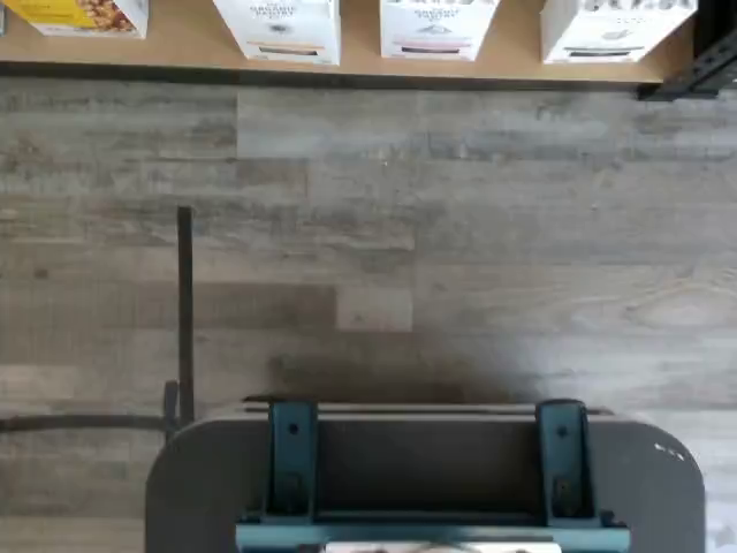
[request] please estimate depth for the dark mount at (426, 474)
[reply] 64.4 centimetres.
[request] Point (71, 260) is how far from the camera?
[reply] 96.3 centimetres.
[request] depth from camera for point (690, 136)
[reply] 95.2 centimetres.
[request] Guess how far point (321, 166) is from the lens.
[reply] 96.0 centimetres.
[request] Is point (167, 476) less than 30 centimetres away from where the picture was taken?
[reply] No.
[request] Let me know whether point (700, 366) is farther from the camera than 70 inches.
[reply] No.
